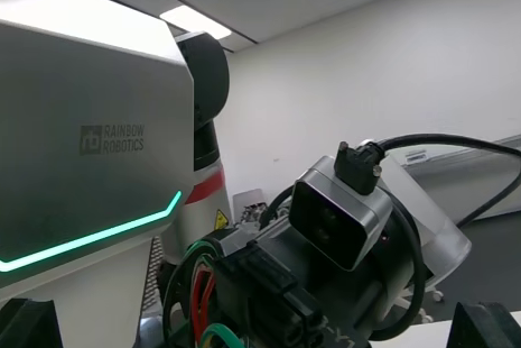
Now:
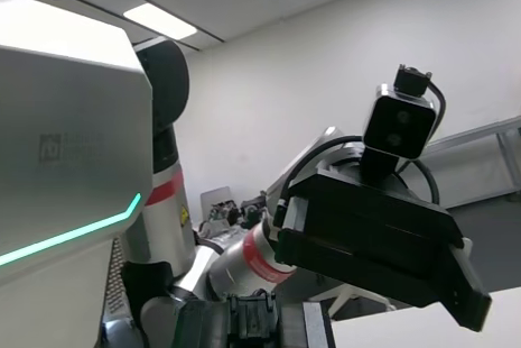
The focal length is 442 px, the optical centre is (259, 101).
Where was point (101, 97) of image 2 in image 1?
[143, 88]
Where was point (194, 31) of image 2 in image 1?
[228, 33]
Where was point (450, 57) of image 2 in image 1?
[492, 60]
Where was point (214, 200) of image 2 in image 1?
[246, 202]
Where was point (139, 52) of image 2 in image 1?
[180, 43]
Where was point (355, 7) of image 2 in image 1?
[392, 8]
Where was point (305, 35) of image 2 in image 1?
[340, 37]
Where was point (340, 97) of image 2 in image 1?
[375, 100]
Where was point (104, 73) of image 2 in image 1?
[147, 64]
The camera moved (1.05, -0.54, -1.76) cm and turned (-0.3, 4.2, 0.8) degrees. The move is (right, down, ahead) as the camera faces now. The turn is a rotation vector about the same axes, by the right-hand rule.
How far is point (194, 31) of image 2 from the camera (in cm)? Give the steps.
Same point in image 1: (228, 33)
Lens distortion: small
Without the rotation = (228, 33) rotated by (0.3, -4.2, -0.8) degrees = (194, 31)
Shift in x = 194 - 194 = 0 px, too small to triangulate
Depth by eye ≈ 595.7 cm
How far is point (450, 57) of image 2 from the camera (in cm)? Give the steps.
Same point in image 1: (492, 60)
Lens distortion: small
Without the rotation = (492, 60) rotated by (0.3, -4.2, -0.8) degrees = (452, 56)
Shift in x = 452 - 450 = 2 px, too small to triangulate
Depth by eye ≈ 527.9 cm
